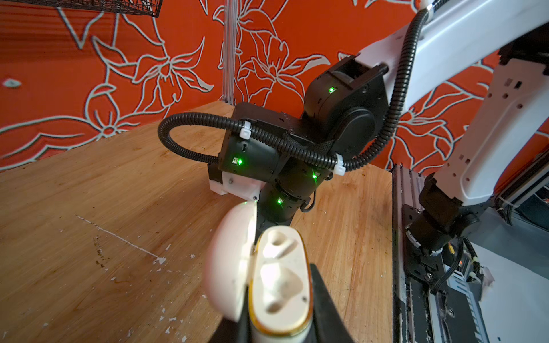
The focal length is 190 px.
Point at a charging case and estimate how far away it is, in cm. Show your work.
Location: (269, 268)
Edges: (203, 272), (310, 272)
Span in the image = 310 − 203 = 107 px
Actual span ≈ 3.7 cm
Depth = focal length × actual span ÷ span in the image = 190 × 3.7 ÷ 107 = 6.6 cm
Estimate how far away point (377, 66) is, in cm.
17.4
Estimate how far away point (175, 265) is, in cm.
29.0
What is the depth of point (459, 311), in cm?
31.5
